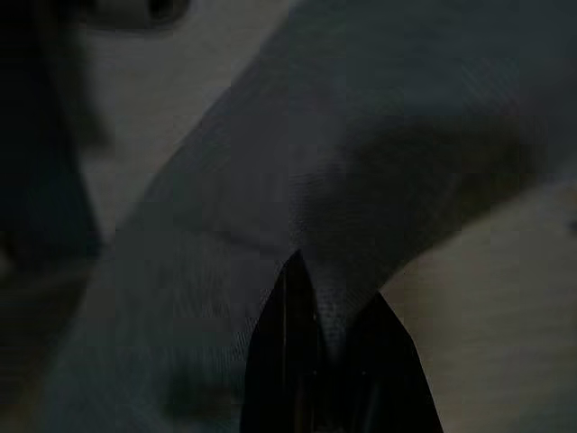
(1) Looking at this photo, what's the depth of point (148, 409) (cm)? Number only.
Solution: 10.3
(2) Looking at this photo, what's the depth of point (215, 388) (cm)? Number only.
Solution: 9.5
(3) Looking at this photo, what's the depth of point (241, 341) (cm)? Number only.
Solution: 9.7
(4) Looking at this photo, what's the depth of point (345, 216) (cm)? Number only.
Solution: 9.0
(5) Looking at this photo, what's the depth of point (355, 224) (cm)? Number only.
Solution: 8.8
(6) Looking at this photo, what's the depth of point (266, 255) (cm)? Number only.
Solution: 10.8
